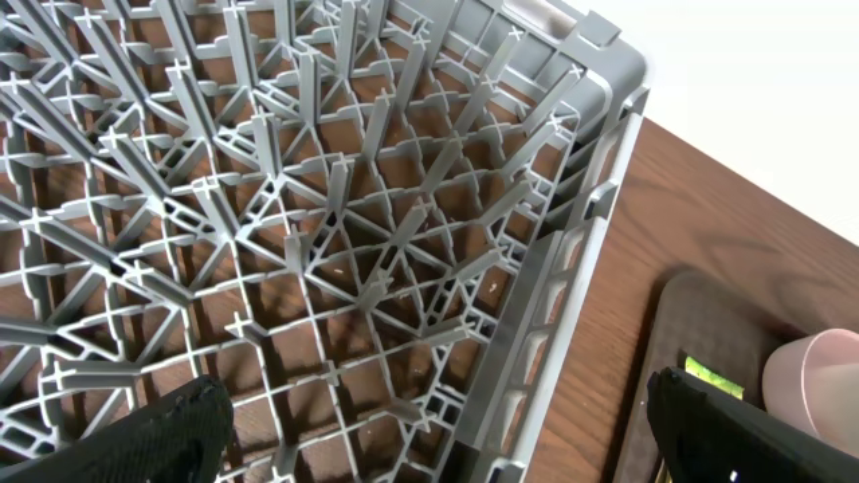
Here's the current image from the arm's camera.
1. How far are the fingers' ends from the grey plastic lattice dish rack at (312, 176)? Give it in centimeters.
26.7 cm.
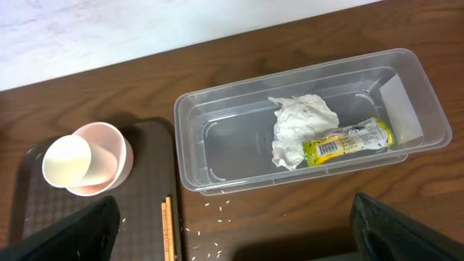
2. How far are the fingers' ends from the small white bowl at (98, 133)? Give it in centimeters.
37.9 cm.
